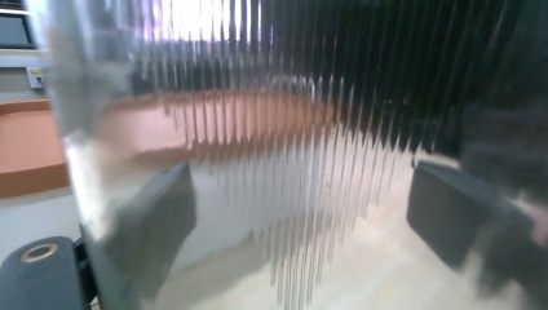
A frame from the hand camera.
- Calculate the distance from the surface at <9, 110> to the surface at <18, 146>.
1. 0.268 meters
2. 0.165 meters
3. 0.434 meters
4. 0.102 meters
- 4
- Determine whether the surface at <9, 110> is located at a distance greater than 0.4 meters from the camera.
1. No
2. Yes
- 1
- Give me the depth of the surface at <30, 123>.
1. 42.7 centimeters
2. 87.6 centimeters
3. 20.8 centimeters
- 3
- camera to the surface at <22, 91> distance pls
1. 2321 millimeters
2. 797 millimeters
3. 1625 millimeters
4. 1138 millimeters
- 4
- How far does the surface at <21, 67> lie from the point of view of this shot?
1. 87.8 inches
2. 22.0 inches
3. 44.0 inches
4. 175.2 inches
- 3
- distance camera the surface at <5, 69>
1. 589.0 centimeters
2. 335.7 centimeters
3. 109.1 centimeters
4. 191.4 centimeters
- 3
